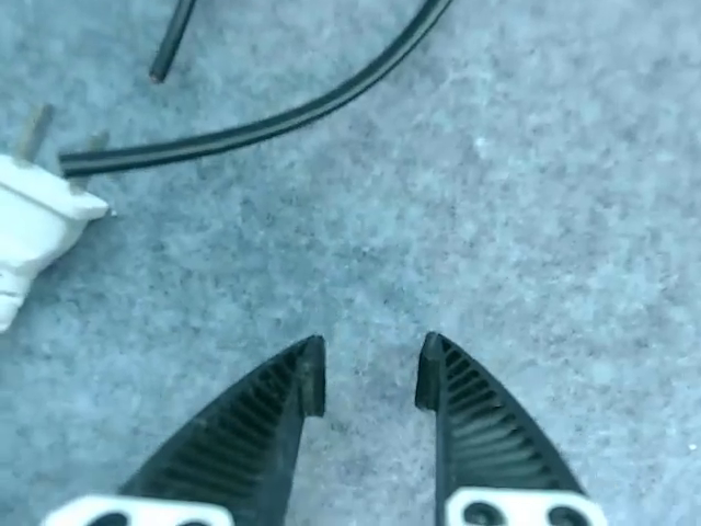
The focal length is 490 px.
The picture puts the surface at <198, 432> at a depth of 9.0cm.
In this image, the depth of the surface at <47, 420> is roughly 12.0cm.
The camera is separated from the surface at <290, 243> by 11.9cm.
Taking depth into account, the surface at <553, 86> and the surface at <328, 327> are 8.0cm apart.
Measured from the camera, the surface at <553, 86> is 11.9cm away.
